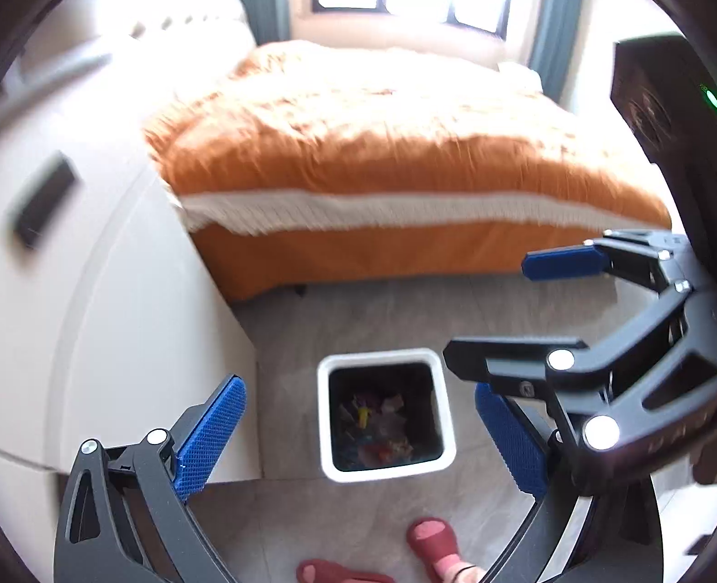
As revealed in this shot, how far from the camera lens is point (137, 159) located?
206 mm

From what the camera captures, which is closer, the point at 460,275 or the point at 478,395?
the point at 478,395

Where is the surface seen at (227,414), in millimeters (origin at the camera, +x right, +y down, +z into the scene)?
(-50, 47, 92)

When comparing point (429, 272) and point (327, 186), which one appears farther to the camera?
point (429, 272)

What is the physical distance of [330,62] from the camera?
0.978 m

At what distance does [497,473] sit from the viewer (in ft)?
1.871

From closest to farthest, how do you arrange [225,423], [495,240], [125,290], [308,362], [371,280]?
[225,423] < [125,290] < [495,240] < [308,362] < [371,280]

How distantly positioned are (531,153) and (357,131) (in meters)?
0.425

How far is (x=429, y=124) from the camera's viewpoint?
1.781 ft

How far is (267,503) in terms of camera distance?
52.0cm

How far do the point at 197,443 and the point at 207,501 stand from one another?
0.730 m

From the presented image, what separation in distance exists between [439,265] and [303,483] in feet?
2.215

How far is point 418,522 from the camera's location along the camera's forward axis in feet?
1.619

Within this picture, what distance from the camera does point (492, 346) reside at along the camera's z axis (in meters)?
0.087

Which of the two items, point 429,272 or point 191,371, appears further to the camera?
point 429,272

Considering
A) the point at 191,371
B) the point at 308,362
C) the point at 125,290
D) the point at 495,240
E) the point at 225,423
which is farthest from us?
the point at 308,362

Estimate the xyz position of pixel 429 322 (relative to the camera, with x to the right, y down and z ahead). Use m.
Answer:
(0.216, 0.094, 0.839)

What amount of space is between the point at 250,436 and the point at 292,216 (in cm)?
46.2

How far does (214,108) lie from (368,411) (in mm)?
906

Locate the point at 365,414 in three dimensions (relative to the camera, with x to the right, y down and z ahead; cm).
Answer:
(1.6, 28.2, 60.5)

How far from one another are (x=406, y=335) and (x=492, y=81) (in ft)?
4.891

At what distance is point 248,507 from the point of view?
506mm

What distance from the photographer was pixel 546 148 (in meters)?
0.560
